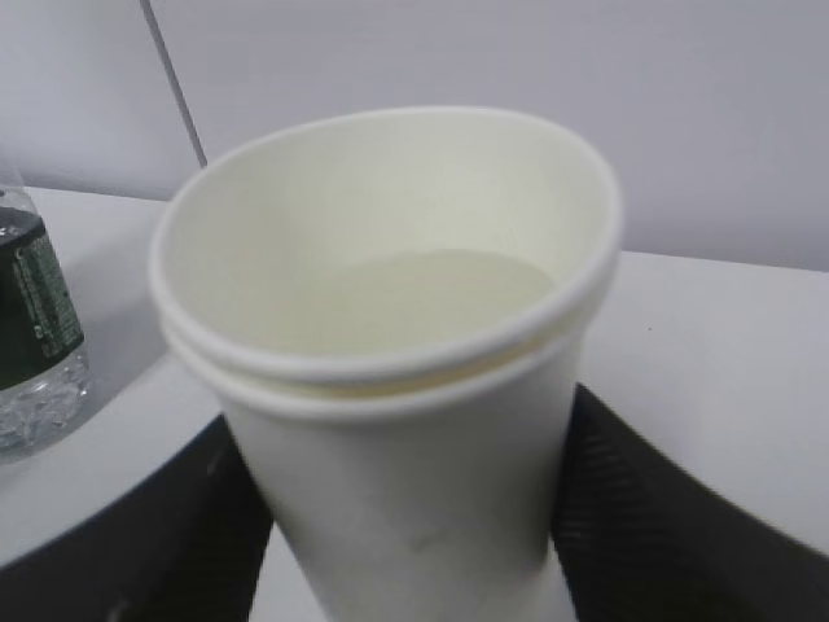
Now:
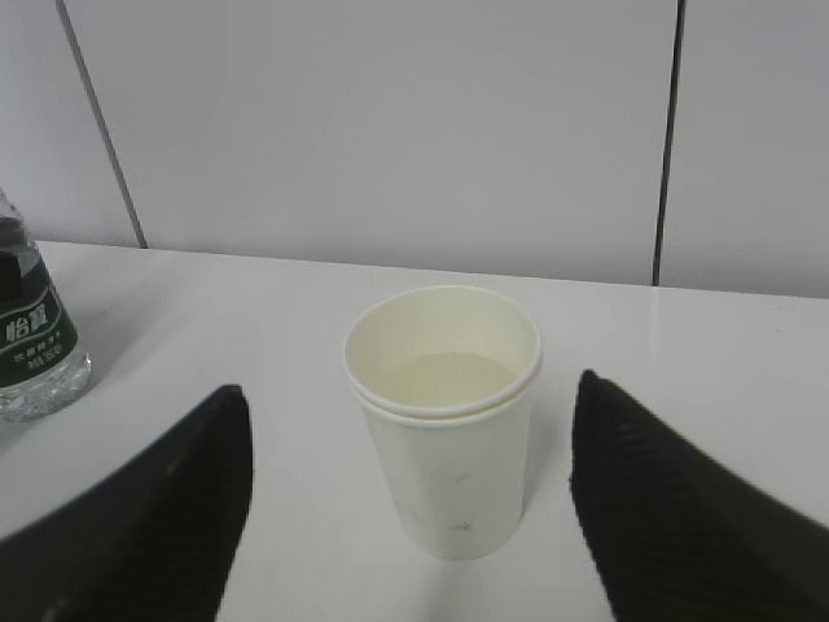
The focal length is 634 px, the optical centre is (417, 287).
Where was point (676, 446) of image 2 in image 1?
on the gripper
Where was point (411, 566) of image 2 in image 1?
out of view
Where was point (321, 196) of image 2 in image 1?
hidden
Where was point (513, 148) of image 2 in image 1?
[764, 52]
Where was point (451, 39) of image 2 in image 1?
out of view
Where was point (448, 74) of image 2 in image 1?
out of view
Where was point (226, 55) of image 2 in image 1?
out of view
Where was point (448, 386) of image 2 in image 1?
hidden
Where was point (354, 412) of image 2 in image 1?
hidden
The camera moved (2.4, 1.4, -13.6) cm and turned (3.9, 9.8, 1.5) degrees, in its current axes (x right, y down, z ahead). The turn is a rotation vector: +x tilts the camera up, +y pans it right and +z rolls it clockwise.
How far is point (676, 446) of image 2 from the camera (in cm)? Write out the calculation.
In image 1: it moves with the camera, so can't triangulate
Depth ≈ 9.3 cm
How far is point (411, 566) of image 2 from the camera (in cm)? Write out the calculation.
In image 1: out of view, so can't triangulate
Depth ≈ 25.4 cm
